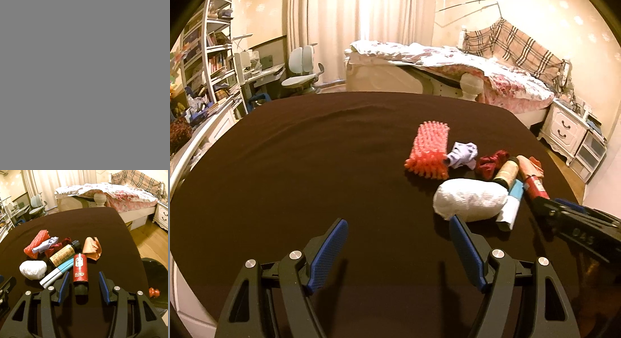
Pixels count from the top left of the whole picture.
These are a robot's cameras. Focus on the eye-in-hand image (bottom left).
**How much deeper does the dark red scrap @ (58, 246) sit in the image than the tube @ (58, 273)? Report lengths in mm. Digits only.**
29

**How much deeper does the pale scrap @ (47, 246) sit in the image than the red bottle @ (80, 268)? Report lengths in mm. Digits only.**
65

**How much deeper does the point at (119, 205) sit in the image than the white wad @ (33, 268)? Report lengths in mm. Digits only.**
461

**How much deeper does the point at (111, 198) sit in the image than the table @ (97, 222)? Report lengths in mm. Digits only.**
233

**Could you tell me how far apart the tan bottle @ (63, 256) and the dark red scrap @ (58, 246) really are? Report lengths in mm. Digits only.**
29

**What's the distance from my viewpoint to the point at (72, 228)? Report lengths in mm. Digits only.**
236

